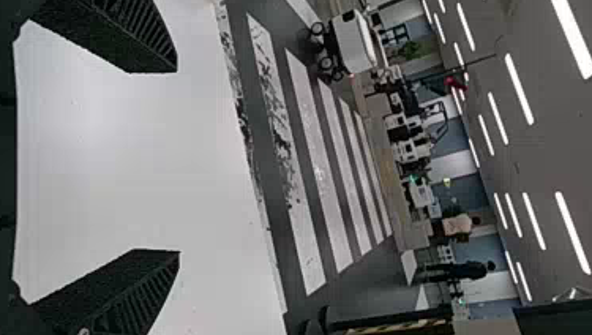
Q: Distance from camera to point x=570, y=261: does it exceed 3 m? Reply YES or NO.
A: YES
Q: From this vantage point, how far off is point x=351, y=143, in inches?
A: 197.5 in
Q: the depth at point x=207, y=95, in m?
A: 0.562 m
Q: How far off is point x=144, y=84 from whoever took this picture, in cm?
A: 44.0 cm
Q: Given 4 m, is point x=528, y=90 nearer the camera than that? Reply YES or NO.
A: NO
